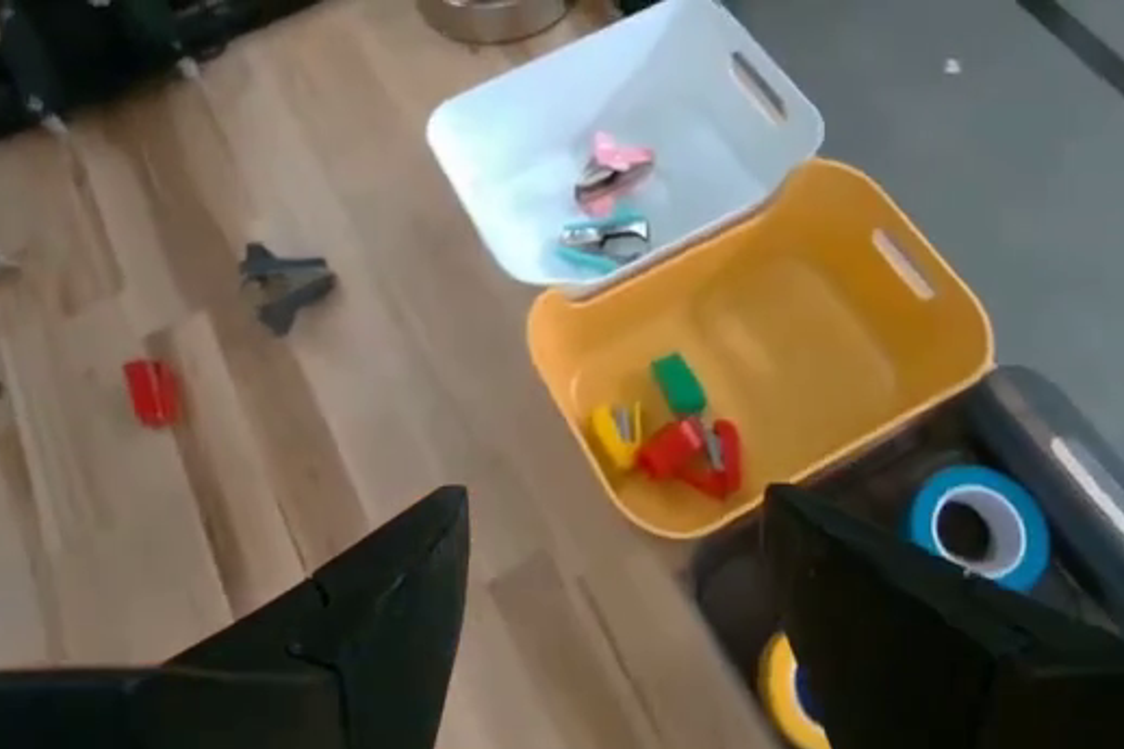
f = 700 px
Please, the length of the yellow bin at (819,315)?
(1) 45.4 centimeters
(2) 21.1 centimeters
(2) 21.1 centimeters
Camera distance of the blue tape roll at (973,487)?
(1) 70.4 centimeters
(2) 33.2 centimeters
(2) 33.2 centimeters
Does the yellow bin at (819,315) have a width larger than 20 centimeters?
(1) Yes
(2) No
(2) No
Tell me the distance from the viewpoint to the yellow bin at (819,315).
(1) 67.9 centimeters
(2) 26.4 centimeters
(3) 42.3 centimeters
(3) 42.3 centimeters
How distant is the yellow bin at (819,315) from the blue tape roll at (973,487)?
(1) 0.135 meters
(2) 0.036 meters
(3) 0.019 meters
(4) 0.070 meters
(1) 0.135 meters
